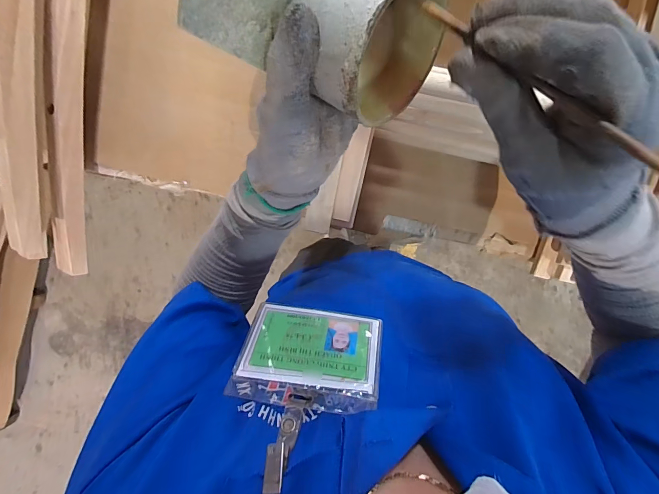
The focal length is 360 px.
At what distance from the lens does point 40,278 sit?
4.644 ft

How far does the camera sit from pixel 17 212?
54.0 cm

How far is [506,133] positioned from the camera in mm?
164

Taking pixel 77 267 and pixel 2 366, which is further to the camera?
pixel 2 366

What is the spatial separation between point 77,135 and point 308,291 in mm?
562

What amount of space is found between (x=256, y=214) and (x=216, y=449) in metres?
0.16

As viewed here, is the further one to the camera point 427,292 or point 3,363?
point 3,363

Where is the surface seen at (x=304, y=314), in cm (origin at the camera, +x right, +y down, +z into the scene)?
(-2.0, 5.4, 28.6)

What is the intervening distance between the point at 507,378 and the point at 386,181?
0.45 meters

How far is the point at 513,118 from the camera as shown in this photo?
160 millimetres

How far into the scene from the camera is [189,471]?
0.626ft

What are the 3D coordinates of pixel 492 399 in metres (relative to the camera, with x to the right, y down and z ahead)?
(0.112, 0.105, 0.245)

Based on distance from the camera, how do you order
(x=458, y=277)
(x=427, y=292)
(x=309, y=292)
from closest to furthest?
(x=309, y=292) → (x=427, y=292) → (x=458, y=277)

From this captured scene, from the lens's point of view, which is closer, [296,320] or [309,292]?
[296,320]

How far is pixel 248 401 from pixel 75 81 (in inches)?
25.42

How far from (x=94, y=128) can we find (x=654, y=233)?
0.82 meters

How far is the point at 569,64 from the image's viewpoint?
0.421ft

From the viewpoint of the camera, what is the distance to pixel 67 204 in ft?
2.09

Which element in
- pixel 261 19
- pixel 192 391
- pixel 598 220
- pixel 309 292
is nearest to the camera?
pixel 261 19

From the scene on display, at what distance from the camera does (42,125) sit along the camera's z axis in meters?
0.57

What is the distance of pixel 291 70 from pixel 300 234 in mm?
1235

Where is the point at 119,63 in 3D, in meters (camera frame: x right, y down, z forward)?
(-0.395, -0.346, 0.668)

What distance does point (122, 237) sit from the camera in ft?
4.74
